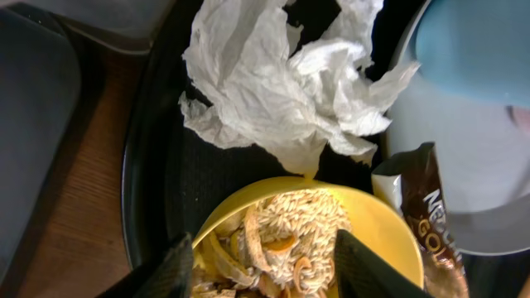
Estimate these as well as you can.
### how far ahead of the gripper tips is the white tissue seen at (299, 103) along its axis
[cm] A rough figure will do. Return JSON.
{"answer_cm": 3}

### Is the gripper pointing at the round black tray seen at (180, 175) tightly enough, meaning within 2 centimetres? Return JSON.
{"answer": false}

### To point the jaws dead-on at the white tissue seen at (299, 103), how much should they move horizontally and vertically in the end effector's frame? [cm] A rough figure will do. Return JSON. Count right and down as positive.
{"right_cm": 1, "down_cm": -4}

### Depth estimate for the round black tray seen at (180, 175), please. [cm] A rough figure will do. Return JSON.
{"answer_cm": 15}

